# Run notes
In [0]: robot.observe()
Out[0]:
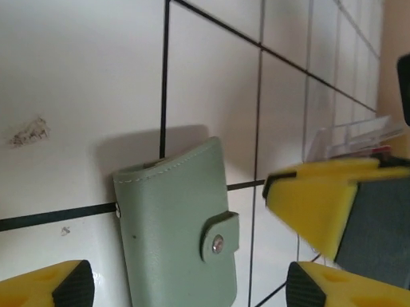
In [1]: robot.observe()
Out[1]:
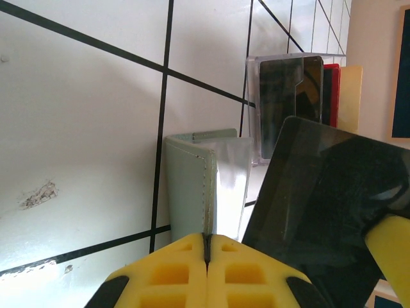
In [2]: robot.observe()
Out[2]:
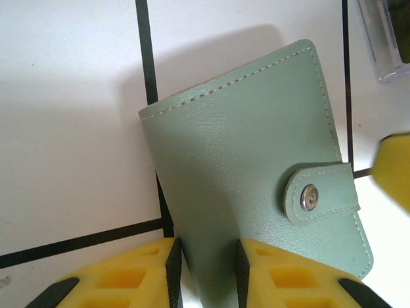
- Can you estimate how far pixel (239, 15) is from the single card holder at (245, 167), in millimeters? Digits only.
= 61
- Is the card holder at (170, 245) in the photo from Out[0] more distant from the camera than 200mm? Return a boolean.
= false
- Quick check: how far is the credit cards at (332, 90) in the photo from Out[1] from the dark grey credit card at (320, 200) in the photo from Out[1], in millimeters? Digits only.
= 200
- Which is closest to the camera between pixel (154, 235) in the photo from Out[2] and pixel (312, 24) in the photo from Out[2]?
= pixel (154, 235) in the photo from Out[2]
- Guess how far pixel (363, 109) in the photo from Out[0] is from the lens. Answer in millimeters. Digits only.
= 540
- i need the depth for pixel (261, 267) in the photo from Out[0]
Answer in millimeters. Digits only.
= 255
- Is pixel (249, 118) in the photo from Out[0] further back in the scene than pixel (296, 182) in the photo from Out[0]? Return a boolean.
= true
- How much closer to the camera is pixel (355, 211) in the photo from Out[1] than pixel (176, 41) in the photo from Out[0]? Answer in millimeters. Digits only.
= 63
